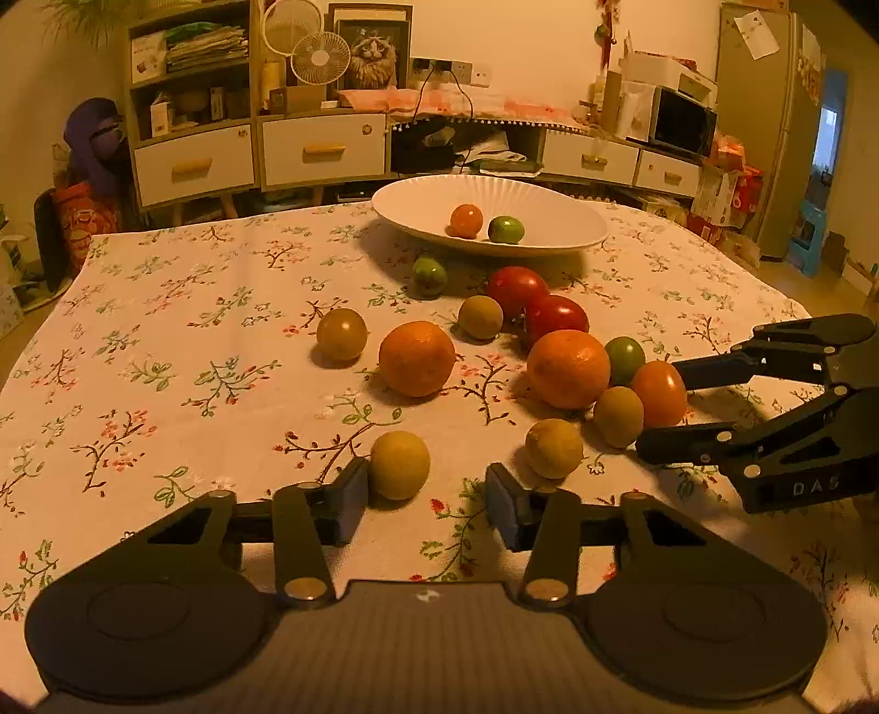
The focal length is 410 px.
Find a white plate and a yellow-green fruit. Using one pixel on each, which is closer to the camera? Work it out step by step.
White plate: at (550, 209), depth ≈ 38.0 cm
Yellow-green fruit: at (400, 464), depth ≈ 14.9 cm
Depths: 14.9 < 38.0
Closer: yellow-green fruit
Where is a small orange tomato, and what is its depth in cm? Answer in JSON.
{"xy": [466, 221], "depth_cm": 34.4}
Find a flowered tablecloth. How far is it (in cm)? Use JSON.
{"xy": [165, 308], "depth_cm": 25.2}
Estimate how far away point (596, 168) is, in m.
1.299
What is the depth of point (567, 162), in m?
1.257
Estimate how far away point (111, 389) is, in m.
0.188
